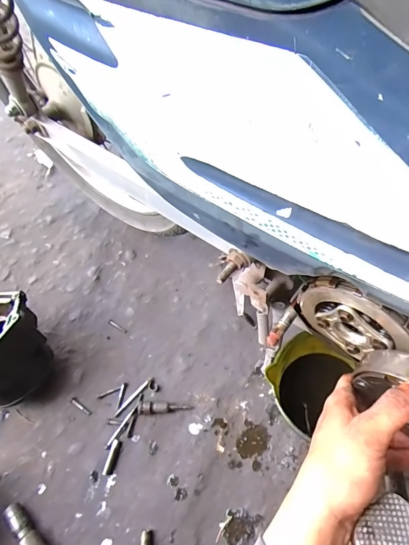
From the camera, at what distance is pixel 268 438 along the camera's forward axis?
543 mm

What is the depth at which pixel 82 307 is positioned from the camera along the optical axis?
0.693 m

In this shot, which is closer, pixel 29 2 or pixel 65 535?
pixel 29 2

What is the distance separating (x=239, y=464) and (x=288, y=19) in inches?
22.06

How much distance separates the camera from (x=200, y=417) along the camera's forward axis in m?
0.561

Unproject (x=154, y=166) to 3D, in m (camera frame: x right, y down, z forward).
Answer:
(-0.037, -0.079, 0.251)

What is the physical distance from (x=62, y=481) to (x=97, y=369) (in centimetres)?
17.9

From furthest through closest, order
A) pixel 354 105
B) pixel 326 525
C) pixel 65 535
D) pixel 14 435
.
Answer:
1. pixel 14 435
2. pixel 65 535
3. pixel 326 525
4. pixel 354 105

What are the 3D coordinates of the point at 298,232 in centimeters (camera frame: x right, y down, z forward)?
(6.2, -2.6, 22.1)

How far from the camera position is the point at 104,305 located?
2.270 ft

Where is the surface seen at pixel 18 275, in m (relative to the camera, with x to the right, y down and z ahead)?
(-0.408, 0.007, 0.736)

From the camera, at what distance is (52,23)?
0.713ft

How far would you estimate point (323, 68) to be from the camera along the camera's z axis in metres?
0.164

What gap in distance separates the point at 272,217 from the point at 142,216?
47.9cm

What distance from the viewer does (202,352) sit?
24.44 inches

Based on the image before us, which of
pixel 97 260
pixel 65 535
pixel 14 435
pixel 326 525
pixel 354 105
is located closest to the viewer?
pixel 354 105

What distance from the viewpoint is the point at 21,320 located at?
520 mm

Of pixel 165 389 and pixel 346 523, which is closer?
pixel 346 523

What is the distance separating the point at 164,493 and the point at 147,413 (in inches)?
4.59

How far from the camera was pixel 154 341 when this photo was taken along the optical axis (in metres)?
0.639

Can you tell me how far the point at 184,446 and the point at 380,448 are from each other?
0.379 metres

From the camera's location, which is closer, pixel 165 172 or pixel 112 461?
pixel 165 172
